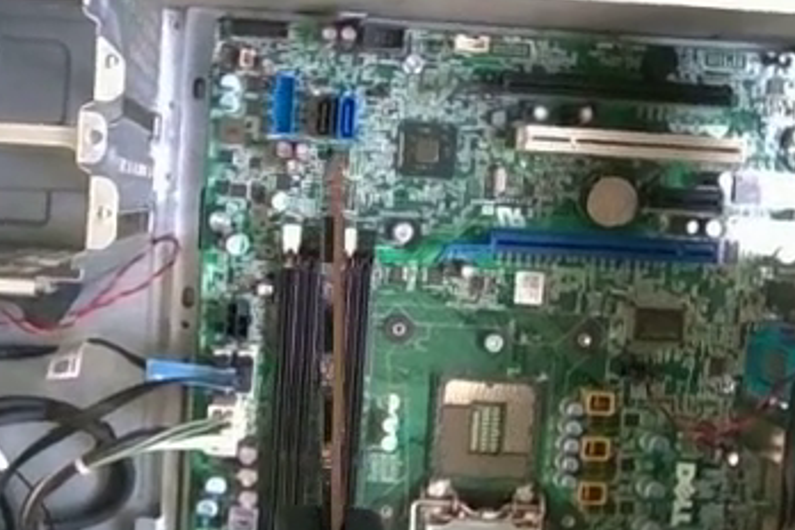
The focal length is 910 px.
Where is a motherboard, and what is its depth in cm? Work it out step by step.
Location: (499, 272)
Opposite edges: (203, 309), (780, 341)
Apparent span = √((780 - 203)² + (341 - 309)²) = 578 px
Real span ≈ 22.9 cm
Distance from the camera = focal length × real span / apparent span = 910 × 22.9 / 578 = 36.1 cm
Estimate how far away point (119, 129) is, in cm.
22.6
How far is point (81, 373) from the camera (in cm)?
36.4
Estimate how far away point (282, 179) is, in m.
0.354
